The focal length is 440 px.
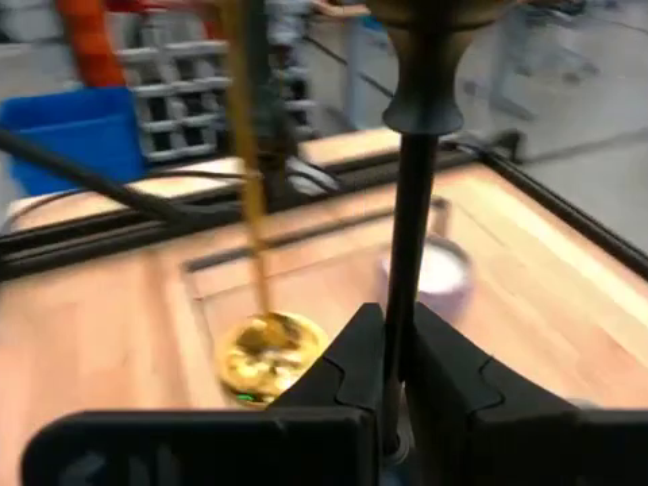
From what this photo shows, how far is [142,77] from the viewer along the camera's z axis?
197.7 cm

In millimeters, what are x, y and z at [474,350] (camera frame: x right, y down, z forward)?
(27, 19, 75)

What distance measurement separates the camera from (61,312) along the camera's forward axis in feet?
1.631

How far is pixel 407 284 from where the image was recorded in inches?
3.34

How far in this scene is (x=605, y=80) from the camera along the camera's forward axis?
11.124 feet

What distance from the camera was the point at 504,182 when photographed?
69.0 cm

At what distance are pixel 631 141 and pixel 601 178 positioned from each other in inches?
23.18

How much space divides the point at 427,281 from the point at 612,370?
0.288 meters

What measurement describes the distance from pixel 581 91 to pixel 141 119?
311.1 cm

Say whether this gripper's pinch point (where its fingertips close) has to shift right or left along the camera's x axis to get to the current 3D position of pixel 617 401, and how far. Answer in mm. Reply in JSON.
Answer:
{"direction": "right", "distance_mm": 261}

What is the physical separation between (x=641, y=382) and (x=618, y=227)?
1891mm

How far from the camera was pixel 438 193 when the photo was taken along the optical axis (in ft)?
2.198

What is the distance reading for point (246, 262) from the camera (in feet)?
1.819

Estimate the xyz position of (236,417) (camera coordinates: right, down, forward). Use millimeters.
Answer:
(-7, 14, 35)

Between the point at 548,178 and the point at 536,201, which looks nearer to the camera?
the point at 536,201

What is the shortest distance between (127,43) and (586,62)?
362.2 centimetres

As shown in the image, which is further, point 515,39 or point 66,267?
point 515,39

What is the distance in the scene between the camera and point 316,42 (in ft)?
12.747

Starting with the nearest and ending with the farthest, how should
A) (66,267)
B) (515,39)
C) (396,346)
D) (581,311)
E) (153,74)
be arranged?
(396,346) < (581,311) < (66,267) < (153,74) < (515,39)

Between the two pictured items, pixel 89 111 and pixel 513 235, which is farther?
pixel 89 111

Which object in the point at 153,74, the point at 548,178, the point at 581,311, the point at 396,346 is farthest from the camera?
the point at 548,178

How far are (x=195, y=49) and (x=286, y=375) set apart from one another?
197.9 cm

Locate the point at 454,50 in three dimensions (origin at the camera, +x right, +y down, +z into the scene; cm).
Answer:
(1.9, -2.8, 6.2)

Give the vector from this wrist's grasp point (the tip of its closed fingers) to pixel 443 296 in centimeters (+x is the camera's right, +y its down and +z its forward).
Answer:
(5.7, 1.3, 15.3)

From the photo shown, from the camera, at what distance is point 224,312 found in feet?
1.611

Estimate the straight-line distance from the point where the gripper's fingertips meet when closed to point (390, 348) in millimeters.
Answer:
18

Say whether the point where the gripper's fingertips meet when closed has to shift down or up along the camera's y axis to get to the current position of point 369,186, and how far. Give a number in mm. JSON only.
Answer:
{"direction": "up", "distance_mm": 106}
